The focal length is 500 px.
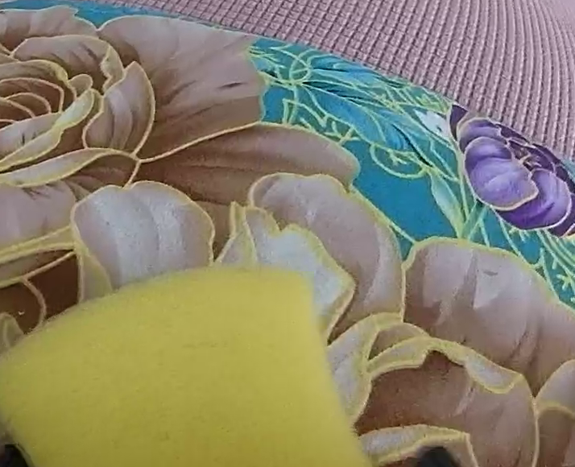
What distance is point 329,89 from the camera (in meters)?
0.211

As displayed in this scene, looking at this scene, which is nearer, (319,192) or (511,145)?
(319,192)

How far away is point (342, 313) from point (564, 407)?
8.2cm

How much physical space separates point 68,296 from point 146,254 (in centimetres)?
2.6

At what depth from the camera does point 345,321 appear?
0.139m

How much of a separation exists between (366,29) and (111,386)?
0.246 m

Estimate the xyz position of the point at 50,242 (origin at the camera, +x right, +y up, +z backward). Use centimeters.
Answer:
(-7.0, -0.1, -13.5)

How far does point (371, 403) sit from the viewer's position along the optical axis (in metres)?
0.125

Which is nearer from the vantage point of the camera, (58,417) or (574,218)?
(58,417)

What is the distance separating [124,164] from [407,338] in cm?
10.7

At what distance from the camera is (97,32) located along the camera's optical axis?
0.217 metres

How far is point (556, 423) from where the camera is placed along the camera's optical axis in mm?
133

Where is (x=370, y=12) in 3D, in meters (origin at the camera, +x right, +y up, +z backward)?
(0.054, 0.137, -0.281)

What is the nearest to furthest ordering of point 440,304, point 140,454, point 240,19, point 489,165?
point 140,454
point 440,304
point 489,165
point 240,19

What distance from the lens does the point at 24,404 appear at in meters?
0.085

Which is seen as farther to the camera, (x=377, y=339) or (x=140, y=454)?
(x=377, y=339)

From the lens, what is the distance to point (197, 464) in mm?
82

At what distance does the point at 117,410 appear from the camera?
0.282 ft

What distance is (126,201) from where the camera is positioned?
0.150 metres

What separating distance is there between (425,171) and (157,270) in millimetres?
109

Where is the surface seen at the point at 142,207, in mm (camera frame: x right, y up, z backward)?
(-45, 9, -149)

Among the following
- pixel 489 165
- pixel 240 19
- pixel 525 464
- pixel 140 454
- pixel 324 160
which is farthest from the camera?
pixel 240 19

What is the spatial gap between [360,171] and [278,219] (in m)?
0.041
